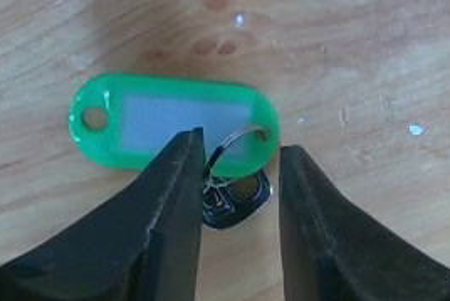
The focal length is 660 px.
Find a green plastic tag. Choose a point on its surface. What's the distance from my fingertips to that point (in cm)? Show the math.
Where the fingertips would meet: pixel (237, 155), depth: about 14.9 cm
Green plastic tag: pixel (126, 116), depth: about 15.0 cm
Forward = object depth - fingertip depth = 15.0 - 14.9 = 0.1 cm
Right of the fingertips: about -2.5 cm
Down from the fingertips: about -0.9 cm
Straight-line distance = sqrt(forward^2 + right^2 + down^2) = sqrt(0.1^2 + (-2.5)^2 + (-0.9)^2) = 2.7 cm
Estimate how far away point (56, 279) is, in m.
0.071
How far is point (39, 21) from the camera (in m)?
0.147
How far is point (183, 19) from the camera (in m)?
0.149
